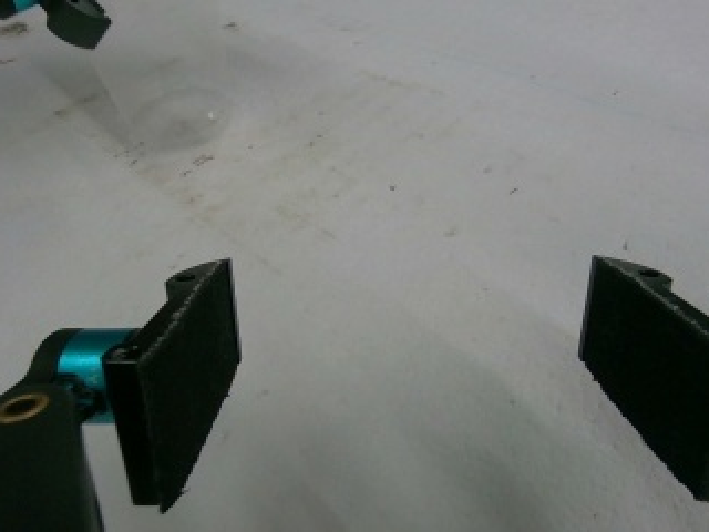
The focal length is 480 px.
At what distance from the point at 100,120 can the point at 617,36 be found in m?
0.270

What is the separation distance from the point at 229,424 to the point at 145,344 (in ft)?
0.208

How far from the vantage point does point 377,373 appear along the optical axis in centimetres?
13.1

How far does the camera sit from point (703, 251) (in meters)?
0.151

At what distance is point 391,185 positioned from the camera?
185mm

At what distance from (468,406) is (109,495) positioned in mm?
87

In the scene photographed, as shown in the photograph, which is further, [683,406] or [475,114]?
[475,114]

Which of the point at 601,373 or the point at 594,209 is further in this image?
the point at 594,209

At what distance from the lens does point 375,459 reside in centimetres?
11.6

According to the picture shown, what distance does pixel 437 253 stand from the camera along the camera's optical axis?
159 mm

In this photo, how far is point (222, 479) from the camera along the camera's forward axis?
0.115 metres

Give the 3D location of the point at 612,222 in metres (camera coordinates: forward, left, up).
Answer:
(0.163, -0.088, 0.015)

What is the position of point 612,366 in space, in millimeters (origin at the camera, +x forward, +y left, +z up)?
(89, -48, -19)

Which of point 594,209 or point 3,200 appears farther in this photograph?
point 3,200

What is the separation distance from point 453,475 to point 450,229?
0.083 metres

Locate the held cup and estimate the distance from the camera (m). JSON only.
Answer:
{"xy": [167, 105], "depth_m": 0.240}

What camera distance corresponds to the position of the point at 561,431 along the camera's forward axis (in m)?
0.117

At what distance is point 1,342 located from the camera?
14.8 centimetres
